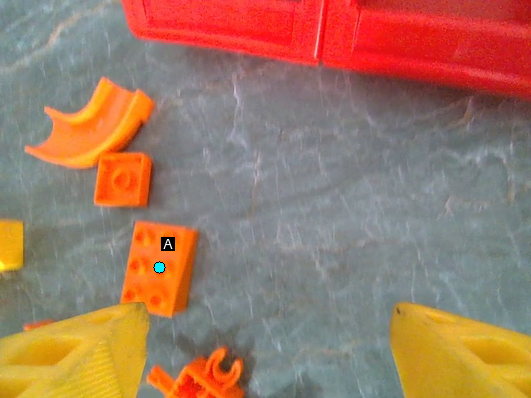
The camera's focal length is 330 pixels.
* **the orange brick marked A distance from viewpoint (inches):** 7
